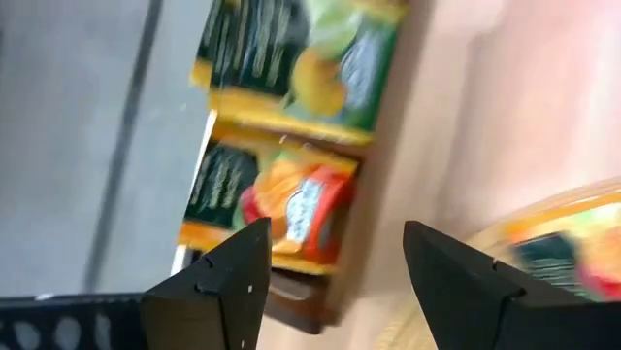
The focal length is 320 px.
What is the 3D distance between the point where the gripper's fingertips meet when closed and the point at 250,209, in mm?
71

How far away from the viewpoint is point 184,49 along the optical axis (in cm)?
128.8

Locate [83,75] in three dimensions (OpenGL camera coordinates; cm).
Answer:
(-108.2, 48.5, -146.6)

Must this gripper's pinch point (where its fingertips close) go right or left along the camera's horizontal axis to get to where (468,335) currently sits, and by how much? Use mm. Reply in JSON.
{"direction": "right", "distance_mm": 25}

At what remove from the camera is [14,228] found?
1.530 meters

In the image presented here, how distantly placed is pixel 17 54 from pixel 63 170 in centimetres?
74.1

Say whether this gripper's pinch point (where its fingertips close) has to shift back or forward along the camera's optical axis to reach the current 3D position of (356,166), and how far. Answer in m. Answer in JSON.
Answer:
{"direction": "forward", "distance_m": 0.058}

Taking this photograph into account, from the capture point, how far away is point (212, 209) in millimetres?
165

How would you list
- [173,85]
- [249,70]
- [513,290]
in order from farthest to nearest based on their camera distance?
1. [173,85]
2. [249,70]
3. [513,290]

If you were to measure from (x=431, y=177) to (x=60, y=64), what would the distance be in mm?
1952

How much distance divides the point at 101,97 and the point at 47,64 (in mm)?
440

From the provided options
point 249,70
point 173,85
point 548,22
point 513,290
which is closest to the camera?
point 513,290

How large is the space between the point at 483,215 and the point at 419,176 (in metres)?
0.041

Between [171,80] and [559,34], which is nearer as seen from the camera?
[559,34]

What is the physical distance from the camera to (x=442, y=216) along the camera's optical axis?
183 millimetres

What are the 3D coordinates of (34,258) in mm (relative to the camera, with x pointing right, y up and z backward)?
(-1319, -377, -1470)

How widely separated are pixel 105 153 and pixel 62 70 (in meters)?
0.528

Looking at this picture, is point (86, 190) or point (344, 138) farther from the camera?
point (86, 190)

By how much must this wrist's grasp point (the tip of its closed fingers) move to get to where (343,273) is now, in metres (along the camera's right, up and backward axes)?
(0.009, -0.041, -0.090)

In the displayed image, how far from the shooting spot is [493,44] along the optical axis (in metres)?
0.181

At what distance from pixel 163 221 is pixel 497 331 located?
135.5cm

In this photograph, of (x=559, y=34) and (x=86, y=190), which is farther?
(x=86, y=190)

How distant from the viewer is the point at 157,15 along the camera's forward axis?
1.352 m

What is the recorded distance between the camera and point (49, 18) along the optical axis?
62.20 inches

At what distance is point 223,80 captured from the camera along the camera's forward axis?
13.8 centimetres

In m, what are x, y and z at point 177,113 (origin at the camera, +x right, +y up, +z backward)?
(-0.554, 0.264, -1.273)

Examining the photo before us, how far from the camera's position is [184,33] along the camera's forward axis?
1295 millimetres
